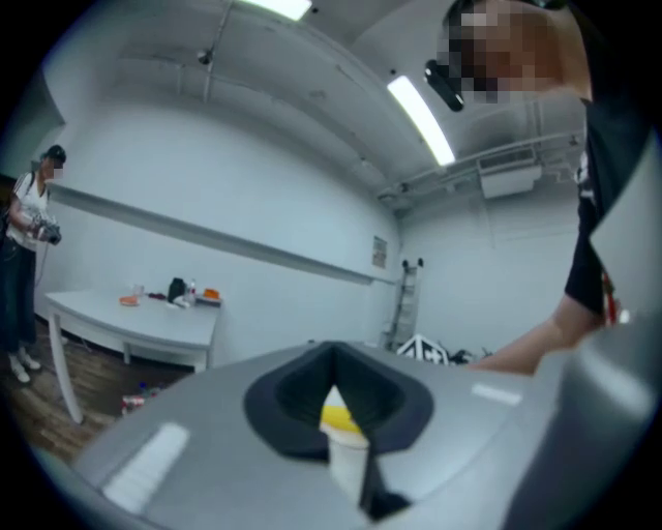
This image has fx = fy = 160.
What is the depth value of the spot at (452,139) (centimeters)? 158.1 cm
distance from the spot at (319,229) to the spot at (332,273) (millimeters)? 657 mm
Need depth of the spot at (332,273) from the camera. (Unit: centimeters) 222.7 cm
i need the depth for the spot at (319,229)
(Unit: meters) 2.016 m
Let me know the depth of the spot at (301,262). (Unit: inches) 76.6 in
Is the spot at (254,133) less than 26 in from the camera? no
